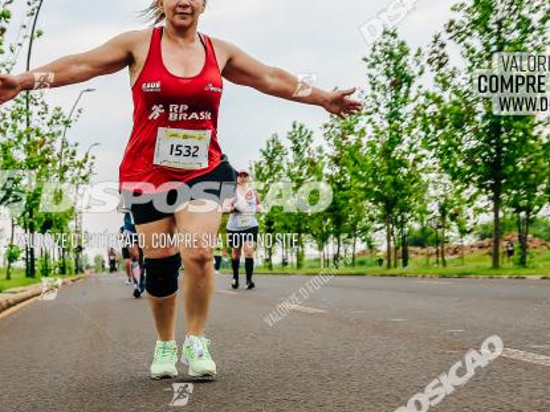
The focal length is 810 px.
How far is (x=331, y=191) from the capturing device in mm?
51712

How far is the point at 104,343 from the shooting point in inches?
297

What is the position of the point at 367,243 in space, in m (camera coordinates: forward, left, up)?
(67.61, -7.43, -3.05)

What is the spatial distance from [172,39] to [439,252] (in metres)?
54.4

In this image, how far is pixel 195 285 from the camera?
5199 millimetres

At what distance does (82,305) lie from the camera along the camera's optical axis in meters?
14.4

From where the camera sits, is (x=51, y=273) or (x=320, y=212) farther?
(x=320, y=212)

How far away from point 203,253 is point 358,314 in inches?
192

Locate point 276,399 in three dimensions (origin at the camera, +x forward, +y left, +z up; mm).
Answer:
(4333, -3, -1031)

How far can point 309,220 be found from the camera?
5980cm

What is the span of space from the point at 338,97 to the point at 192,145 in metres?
1.28

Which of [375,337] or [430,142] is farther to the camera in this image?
[430,142]

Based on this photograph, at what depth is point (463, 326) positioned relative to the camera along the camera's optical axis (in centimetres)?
798

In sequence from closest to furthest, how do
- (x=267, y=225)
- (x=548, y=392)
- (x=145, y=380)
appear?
(x=548, y=392), (x=145, y=380), (x=267, y=225)

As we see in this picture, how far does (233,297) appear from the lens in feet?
47.5

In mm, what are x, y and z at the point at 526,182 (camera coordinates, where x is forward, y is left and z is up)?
(32780, -9602, 903)

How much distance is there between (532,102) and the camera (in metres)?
31.1

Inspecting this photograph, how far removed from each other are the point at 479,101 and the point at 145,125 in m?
28.6

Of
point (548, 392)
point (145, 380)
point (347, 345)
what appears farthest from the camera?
point (347, 345)

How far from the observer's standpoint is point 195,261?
5.20 metres

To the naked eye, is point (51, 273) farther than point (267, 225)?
No

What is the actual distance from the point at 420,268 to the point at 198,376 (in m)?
40.1

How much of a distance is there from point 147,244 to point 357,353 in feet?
6.32
